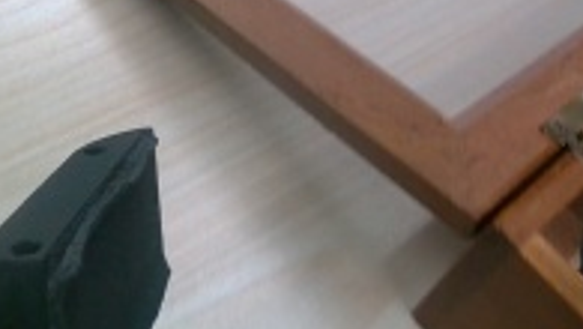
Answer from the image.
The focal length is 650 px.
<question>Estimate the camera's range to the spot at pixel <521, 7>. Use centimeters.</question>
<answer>Maybe 24.6 cm.</answer>
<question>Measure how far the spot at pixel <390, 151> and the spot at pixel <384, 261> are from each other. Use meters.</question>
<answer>Looks like 0.045 m.</answer>
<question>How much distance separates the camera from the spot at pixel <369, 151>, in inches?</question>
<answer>The camera is 5.8 in from the spot at pixel <369, 151>.</answer>
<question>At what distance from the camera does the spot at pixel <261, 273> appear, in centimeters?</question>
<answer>Approximately 16.9 cm.</answer>
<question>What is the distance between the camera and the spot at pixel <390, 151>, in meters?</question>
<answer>Somewhere near 0.143 m.</answer>
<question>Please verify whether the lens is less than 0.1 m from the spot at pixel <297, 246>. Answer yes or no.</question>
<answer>no</answer>
